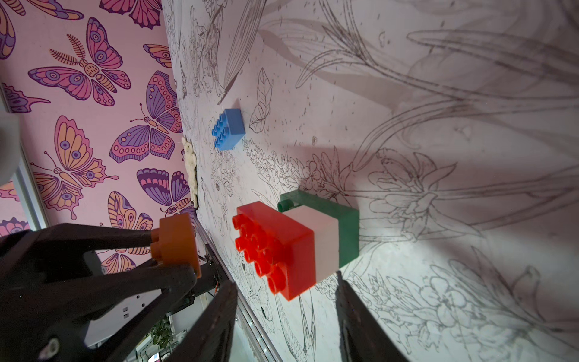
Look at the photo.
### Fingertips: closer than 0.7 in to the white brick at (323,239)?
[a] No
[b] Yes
a

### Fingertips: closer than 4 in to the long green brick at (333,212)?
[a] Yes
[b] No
a

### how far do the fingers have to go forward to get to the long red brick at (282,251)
1.3 cm

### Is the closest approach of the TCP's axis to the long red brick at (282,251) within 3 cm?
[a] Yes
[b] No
a

